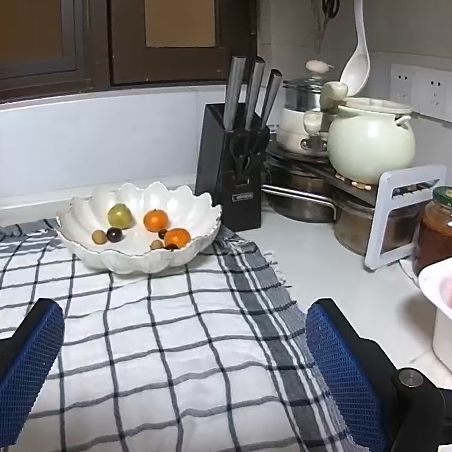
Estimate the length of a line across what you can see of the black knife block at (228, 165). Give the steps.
Real size ~ 12.7 cm
Opposite edges: (198, 163), (261, 169)
Apparent size = sqrt((261 - 198)**2 + (169 - 163)**2) = 63 px
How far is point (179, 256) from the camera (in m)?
0.524
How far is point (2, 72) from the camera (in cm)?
75.4
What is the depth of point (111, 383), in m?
0.356
